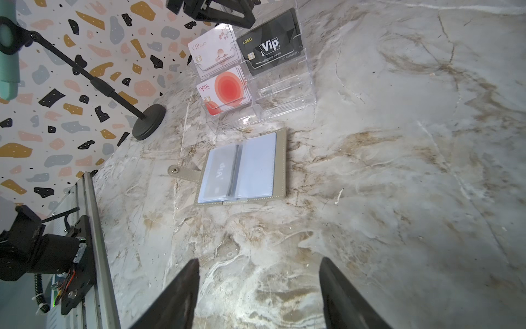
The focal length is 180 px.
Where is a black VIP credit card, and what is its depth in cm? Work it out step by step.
Location: (271, 45)
Edge pixels: (243, 55), (299, 29)
Span in the image = sqrt((299 - 243)^2 + (55 - 29)^2) = 62 px
Actual span: about 8.9 cm
Distance from the camera = focal length * actual span / span in the image = 180 * 8.9 / 62 = 25.8 cm
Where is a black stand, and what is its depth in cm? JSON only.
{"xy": [150, 119], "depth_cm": 51.0}
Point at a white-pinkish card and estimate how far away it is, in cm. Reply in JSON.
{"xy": [223, 91], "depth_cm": 32.4}
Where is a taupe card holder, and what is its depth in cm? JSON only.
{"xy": [178, 172], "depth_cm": 34.0}
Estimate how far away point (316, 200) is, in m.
0.216
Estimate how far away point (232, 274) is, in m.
0.221
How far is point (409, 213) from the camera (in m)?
0.171
